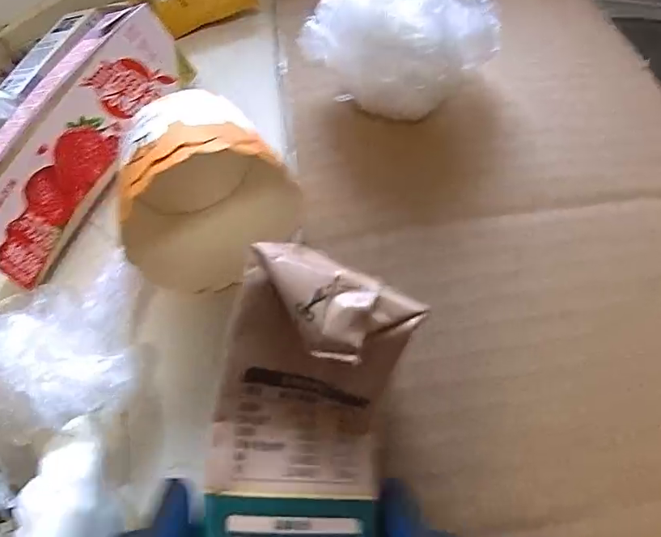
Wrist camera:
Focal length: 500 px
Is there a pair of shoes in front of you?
No, there isn't.
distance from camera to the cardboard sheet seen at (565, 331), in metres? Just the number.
0.130
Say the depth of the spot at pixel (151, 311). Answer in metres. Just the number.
0.174
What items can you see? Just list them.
Carton, paper cup, crumpled clear plastic, strawberry-printed box, cardboard
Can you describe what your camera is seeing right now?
I see a brown and green carton held in front of me, with an open paper cup, crumpled clear plastic, a box with strawberries on it and a large piece of cardboard around it.
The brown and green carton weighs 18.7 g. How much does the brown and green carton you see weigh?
The brown and green carton weighs 18.7 g.
